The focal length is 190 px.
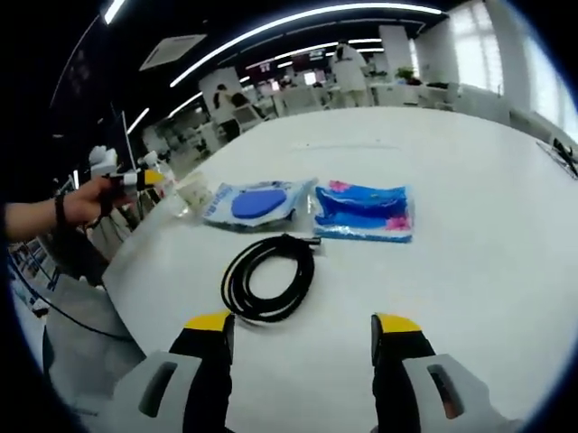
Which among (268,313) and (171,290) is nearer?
(268,313)

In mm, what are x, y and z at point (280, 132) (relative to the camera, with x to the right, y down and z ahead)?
(-76, -404, 759)

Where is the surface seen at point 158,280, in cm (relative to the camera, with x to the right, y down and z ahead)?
(-24.8, 10.0, 26.4)

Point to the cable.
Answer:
[267,277]

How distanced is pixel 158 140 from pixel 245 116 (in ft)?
10.40

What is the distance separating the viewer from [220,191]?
0.38 metres

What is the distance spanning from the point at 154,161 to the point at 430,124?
877 millimetres

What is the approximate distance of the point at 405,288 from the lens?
165mm

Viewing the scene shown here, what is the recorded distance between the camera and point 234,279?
0.714 ft

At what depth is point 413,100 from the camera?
2205 mm

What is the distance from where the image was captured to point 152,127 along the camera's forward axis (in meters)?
3.42

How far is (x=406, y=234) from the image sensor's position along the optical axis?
0.21 m

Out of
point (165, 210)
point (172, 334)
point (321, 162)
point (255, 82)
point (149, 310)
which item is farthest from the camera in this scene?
point (255, 82)

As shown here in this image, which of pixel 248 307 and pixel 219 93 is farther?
pixel 219 93

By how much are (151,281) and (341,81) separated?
2878 mm

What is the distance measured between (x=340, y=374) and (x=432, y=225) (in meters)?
0.21

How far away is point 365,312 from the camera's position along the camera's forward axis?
6.33 inches

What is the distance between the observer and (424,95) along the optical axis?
2.15 m

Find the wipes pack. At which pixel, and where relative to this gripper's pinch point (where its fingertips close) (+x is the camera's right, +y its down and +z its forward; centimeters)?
[258,202], offset (-8.0, -9.5, 20.2)

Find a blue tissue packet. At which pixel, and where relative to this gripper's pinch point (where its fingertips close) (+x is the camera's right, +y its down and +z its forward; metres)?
(364, 210), offset (0.077, -0.075, 0.116)
